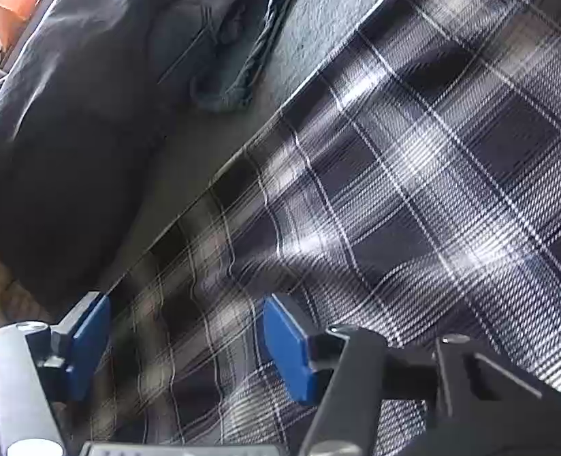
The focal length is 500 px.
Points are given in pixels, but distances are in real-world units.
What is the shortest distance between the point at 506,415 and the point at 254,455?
0.04 metres

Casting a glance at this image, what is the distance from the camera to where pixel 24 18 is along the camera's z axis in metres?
1.52

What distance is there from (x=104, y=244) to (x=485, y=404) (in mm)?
330

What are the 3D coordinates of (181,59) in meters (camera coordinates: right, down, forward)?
(-0.069, -0.122, 0.349)

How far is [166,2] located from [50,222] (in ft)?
0.65

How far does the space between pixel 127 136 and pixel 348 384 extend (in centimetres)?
32.8

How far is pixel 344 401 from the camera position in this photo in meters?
0.07

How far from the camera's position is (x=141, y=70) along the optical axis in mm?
357

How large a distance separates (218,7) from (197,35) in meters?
0.03

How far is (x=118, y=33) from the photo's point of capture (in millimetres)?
347

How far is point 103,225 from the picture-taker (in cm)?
35.9

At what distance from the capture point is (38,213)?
362 millimetres

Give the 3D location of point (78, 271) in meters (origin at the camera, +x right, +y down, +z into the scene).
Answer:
(-0.153, 0.035, 0.366)

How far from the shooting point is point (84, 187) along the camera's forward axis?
0.36m

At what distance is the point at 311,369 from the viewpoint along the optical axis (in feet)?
0.29

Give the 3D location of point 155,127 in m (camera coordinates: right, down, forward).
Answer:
(-0.093, -0.075, 0.368)

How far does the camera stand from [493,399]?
0.247 feet
